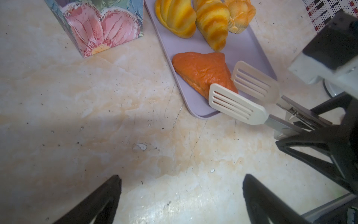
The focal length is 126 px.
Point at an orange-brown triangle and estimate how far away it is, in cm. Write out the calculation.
Pixel: (201, 71)
Edges: (199, 53), (208, 94)
Span in pixels = √((208 - 199)² + (94 - 53)²) = 42 px
Actual span ≈ 7.1 cm
Distance = focal length × actual span / span in pixels = 126 × 7.1 / 42 = 21.3 cm
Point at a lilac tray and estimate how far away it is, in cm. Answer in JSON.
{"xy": [252, 51], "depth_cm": 33.5}
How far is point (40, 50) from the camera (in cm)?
18.1
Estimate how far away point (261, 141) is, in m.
0.270
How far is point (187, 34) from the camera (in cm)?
25.9
